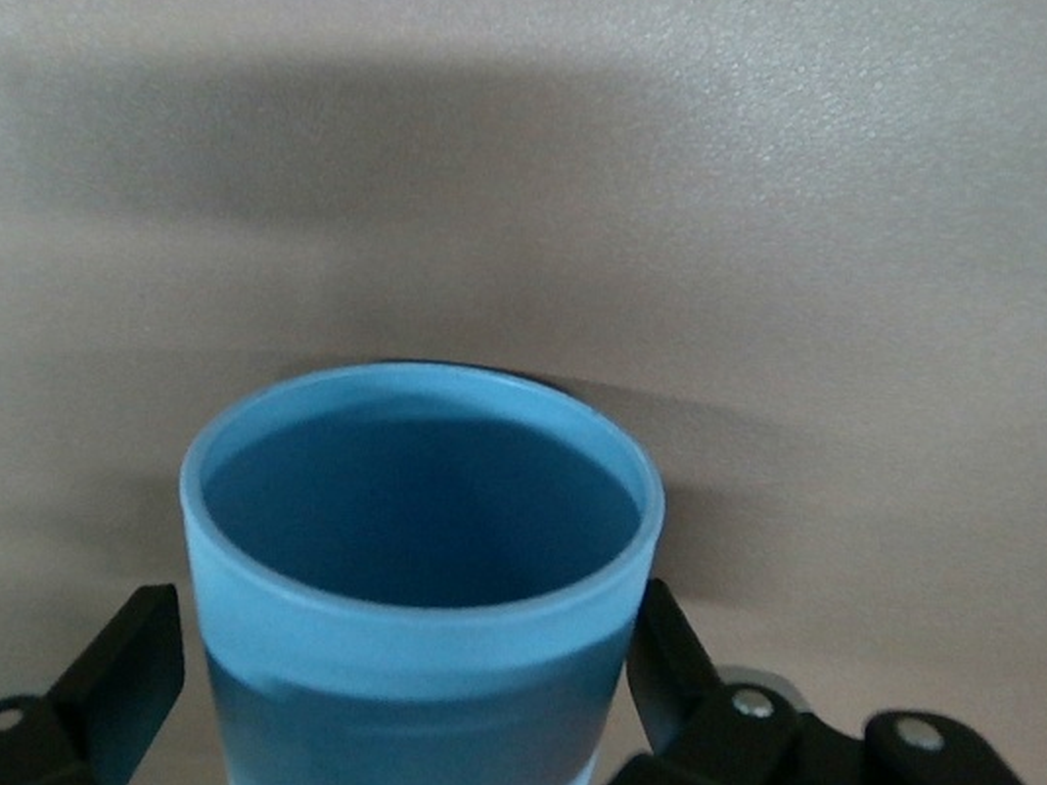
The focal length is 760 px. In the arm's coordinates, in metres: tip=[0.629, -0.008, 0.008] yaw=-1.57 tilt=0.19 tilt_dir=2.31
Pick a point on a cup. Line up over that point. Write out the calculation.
Cup: at (421, 537)
Spot straight below the gripper: (414, 567)
Gap right in the picture ≈ 0.002 m
Gap up in the picture ≈ 0.007 m
Picture right, in the arm's axes = (cos(yaw), sin(yaw)) = (cos(-1.57), sin(-1.57)) = (0.001, -1.000)
Picture up, in the arm's axes = (-sin(yaw), cos(yaw)) = (1.000, 0.001)
Move = gap right × picture right + gap up × picture up = 0.002 × (0.001, -1.000) + 0.007 × (1.000, 0.001) = (0.007, -0.002) m
New position = tip + move = (0.629, -0.008) + (0.007, -0.002) = (0.636, -0.010) m
Length of the move = √(0.007² + (-0.002)²) = 0.007 m
Lined up to begin with (within 0.02 m)? 0.007 < 0.02, so yes
